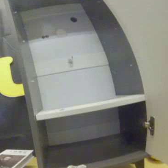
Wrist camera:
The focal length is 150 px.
Depth to the small open cabinet at 84,86, please. Tell me briefly.
Answer: 69.4 centimetres, roughly.
what is distance of the point at 74,35 to the camera
Tell me briefly.
Answer: About 73.0 centimetres from the camera.
Roughly how far is the point at 54,107 from the point at 39,63 in the actual scene? Tell me briefly.
Answer: 24.7 centimetres or so.
Which is the far one, the point at 100,56 or the point at 100,140? Tell me briefly.
Answer: The point at 100,56 is further.
How far would I have to move to get from the point at 31,49 to the small open cabinet at 84,86 in a straight line? Tell me briefly.
Answer: I get 32.3 centimetres.
Report the depth value at the point at 31,49. Tell me briefly.
Answer: 67.2 centimetres or so.
does the camera sit more than 38 centimetres from the point at 76,143
Answer: Yes.
